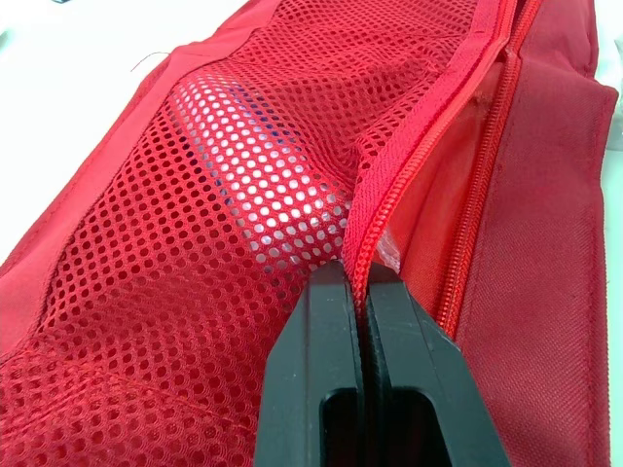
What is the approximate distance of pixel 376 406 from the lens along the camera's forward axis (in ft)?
0.21

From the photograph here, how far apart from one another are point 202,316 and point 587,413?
0.10 meters

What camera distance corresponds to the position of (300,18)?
6.97 inches

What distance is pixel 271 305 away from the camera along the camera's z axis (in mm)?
102

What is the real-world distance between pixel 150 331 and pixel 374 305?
6.7cm

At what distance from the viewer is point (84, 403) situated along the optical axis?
97mm

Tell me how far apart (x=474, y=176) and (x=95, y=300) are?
120 millimetres

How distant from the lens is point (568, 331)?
97 millimetres

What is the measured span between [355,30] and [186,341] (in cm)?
14.3

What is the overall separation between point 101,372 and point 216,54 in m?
0.14

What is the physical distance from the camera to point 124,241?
0.384 ft

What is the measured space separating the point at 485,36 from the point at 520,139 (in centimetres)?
4.8

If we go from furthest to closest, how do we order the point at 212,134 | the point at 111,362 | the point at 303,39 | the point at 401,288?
the point at 303,39 → the point at 212,134 → the point at 111,362 → the point at 401,288

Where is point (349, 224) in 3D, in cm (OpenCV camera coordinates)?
(0.9, -0.2, 9.2)

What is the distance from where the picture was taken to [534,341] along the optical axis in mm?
96

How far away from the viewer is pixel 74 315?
10.8 centimetres

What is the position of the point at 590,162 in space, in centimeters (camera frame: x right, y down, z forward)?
(8.9, -2.3, 12.1)

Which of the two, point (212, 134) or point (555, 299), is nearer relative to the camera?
point (555, 299)

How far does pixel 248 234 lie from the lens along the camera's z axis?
0.368ft

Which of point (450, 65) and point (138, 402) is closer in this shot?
point (138, 402)

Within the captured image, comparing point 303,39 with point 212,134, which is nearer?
point 212,134

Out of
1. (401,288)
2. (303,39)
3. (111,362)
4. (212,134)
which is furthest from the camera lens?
(303,39)

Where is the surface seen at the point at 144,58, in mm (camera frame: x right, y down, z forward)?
(-94, -98, 211)
